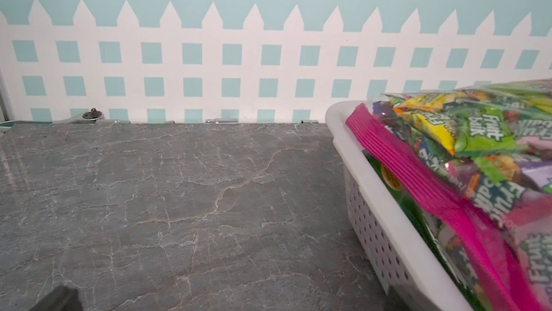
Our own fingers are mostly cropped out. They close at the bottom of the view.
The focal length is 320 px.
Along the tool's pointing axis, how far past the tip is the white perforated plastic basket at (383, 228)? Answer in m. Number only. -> 0.071
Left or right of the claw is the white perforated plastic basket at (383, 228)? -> right
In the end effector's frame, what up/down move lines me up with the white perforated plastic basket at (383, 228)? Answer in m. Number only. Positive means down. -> 0.039
